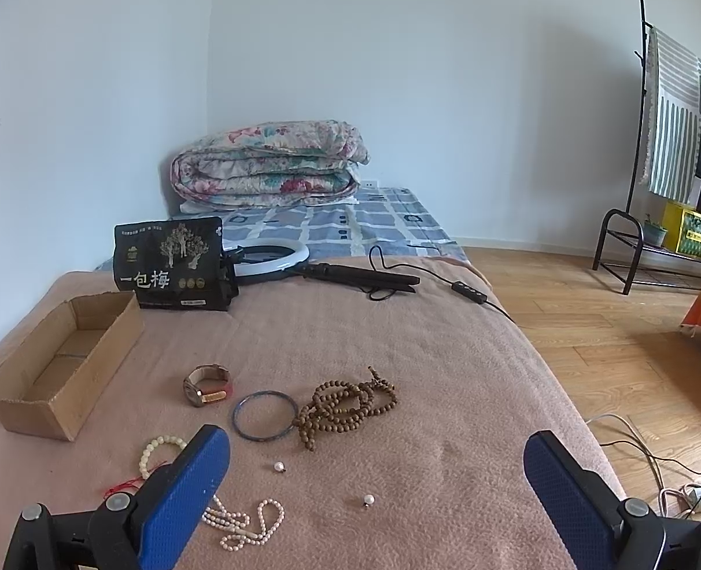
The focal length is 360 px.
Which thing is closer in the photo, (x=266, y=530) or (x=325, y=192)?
(x=266, y=530)

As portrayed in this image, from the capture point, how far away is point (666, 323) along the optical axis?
3.784 ft

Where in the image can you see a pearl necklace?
[243,521]

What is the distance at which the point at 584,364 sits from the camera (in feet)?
3.06

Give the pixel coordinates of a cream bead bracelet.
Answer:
(160, 452)

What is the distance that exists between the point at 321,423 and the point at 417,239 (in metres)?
0.72

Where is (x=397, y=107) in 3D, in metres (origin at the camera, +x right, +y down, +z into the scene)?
(0.218, -0.883, 1.603)

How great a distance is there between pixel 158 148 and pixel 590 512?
1.48 metres

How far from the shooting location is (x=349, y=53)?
1483mm

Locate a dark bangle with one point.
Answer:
(264, 414)

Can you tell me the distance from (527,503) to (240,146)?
4.256 ft

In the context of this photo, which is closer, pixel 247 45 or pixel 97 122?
pixel 97 122

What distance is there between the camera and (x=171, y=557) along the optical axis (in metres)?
0.06

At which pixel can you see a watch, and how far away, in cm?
[206, 386], 38.9 cm

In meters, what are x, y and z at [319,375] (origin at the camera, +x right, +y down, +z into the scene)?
(-0.037, 0.107, 0.412)

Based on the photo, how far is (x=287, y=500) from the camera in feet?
0.85

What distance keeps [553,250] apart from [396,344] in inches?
73.97

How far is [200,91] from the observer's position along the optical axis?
144.9 cm

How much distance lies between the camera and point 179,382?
39.5cm

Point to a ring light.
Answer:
[270,258]

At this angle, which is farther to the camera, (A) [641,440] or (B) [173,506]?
(A) [641,440]

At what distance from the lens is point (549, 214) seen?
5.947 feet

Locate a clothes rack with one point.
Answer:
[637, 144]
